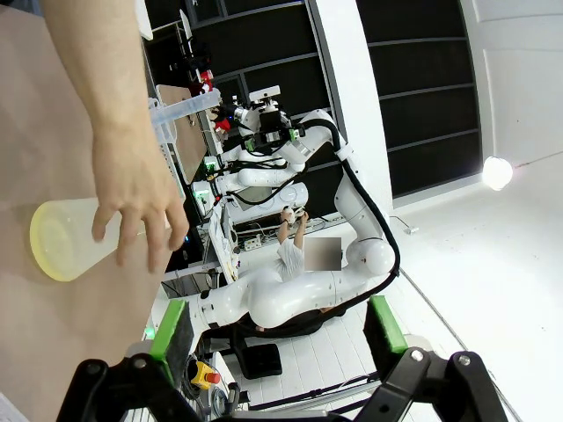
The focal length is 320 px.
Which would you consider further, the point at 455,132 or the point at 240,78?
the point at 455,132

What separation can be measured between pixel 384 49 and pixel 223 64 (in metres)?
2.227

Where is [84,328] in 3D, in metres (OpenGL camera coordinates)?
(-0.262, -0.149, -0.353)

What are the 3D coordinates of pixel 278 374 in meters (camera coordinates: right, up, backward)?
(-0.010, -1.380, -2.575)

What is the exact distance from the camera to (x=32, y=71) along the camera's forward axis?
333 millimetres

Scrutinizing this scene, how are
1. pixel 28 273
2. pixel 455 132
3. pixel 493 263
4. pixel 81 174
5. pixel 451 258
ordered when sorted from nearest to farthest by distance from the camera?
pixel 28 273
pixel 81 174
pixel 493 263
pixel 451 258
pixel 455 132

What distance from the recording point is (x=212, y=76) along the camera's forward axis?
3795 mm

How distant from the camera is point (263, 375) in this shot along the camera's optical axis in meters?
2.559

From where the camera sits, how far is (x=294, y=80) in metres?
3.988

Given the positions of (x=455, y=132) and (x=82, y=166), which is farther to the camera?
(x=455, y=132)

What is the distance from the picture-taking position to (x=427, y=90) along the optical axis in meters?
4.178

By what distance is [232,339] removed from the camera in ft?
8.629

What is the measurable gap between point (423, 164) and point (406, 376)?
5.211 meters

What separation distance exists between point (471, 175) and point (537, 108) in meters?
1.887

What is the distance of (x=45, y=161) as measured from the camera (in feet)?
1.172

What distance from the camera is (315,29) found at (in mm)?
3688

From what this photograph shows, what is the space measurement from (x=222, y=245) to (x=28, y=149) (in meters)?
1.856

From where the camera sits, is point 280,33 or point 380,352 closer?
point 380,352

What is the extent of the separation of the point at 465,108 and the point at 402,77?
1.328 metres

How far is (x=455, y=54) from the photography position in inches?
157.23

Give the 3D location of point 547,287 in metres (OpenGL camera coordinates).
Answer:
(2.869, -0.758, -2.481)

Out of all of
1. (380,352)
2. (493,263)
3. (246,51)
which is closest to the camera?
(380,352)

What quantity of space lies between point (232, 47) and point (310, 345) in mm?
3628
